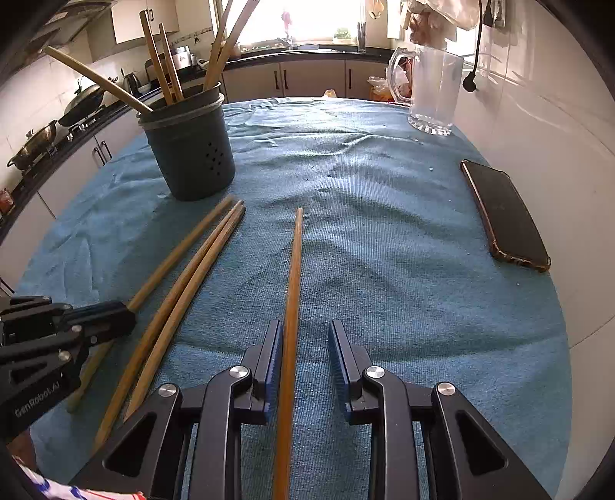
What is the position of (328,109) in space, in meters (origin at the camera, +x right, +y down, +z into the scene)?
(0.044, -0.272, 0.345)

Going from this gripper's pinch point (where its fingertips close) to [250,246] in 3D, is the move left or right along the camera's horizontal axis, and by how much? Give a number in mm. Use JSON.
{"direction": "left", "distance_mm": 40}

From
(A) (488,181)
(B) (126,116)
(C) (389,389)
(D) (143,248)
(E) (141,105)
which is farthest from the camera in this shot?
(B) (126,116)

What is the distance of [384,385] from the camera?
0.068 m

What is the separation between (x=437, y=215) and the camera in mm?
178

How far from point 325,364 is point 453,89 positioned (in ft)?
1.320

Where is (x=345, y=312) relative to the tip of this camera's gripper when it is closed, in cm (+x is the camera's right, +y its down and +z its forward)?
(2.3, -1.0, 0.5)

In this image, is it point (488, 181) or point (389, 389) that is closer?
point (389, 389)

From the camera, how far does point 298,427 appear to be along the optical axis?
0.096 metres

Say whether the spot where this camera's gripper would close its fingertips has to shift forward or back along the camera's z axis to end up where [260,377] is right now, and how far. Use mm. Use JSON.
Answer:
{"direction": "back", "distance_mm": 54}

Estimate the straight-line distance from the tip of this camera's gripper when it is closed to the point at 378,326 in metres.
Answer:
0.042

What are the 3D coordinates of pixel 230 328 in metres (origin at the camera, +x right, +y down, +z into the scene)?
(-0.043, 0.037, 0.131)

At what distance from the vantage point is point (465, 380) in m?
0.099

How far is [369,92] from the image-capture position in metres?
1.027

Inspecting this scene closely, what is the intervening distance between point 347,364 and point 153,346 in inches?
4.72

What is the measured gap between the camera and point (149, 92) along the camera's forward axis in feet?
2.827

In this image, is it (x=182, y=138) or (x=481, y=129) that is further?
(x=481, y=129)

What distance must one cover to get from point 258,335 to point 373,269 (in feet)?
0.270

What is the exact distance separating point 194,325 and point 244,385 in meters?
0.077

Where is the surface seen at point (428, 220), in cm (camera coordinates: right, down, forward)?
(10.4, -3.7, 17.5)

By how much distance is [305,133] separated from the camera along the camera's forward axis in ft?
0.928

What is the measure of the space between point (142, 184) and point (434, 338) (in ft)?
1.132

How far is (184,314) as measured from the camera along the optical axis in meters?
0.136

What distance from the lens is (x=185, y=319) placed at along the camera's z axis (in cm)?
13.4

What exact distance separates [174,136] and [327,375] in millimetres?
201

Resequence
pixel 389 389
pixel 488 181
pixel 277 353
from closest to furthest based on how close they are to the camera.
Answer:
pixel 389 389 → pixel 277 353 → pixel 488 181
